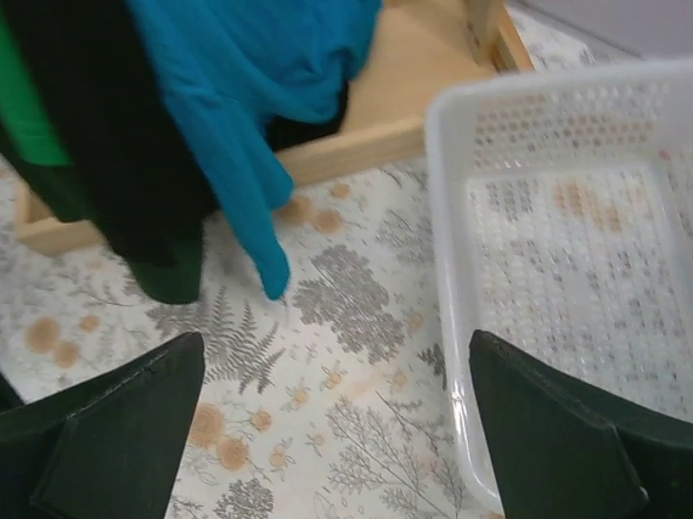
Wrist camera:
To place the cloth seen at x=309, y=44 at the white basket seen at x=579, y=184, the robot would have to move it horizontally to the right in the image.
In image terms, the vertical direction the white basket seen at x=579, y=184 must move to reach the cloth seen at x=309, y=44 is up.
